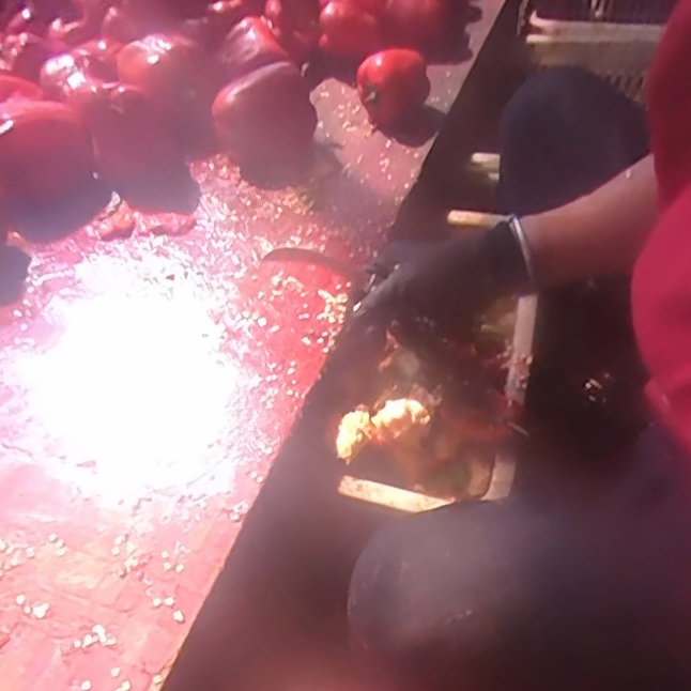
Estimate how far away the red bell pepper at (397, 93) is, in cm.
70.0
